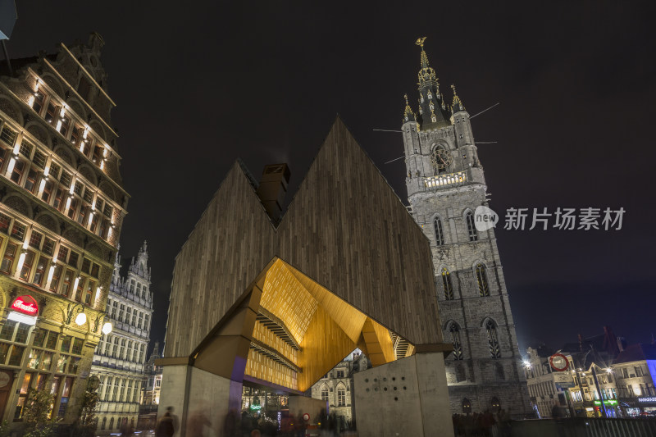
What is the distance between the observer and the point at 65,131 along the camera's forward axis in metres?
26.2

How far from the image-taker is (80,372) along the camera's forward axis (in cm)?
2530

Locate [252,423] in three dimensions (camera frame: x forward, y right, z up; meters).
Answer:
(19.08, -3.67, -10.03)

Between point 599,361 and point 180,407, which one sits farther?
point 599,361

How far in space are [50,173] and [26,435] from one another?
14703mm

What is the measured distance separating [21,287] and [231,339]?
12611mm

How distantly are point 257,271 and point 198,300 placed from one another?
330cm

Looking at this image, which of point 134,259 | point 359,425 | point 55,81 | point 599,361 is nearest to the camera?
point 359,425

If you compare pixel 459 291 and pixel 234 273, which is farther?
pixel 459 291

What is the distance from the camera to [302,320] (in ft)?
103

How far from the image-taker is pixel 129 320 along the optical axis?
1967 inches

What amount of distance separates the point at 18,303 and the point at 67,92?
14.8 meters

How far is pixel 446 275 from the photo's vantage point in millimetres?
55812

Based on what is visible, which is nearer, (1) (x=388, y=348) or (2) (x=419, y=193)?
(1) (x=388, y=348)

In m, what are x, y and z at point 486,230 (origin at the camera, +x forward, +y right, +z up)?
(56.34, 22.93, -1.78)

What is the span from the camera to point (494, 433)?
18.9 m

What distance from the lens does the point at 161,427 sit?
1148 centimetres

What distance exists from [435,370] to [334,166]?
11184 millimetres

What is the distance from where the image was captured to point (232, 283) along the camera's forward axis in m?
18.5

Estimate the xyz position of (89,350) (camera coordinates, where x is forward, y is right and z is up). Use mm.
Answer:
(26344, -16098, -8922)

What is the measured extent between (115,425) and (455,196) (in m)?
53.8

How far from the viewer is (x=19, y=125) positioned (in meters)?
21.7

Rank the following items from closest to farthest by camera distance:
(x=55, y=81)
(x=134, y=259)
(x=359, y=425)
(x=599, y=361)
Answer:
1. (x=359, y=425)
2. (x=55, y=81)
3. (x=134, y=259)
4. (x=599, y=361)
